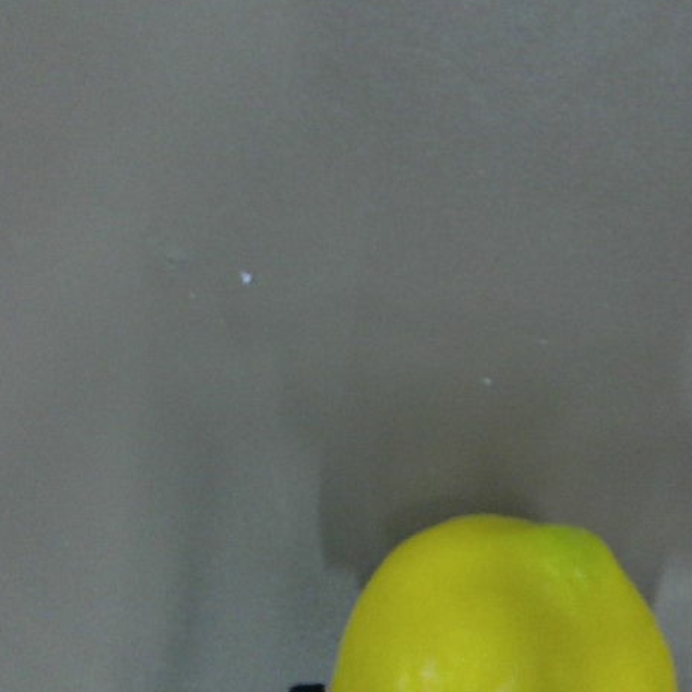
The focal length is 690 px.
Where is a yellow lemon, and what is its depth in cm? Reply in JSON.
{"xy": [487, 603], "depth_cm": 11.7}
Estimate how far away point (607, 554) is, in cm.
13.5
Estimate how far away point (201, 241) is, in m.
0.143
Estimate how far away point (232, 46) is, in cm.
13.1
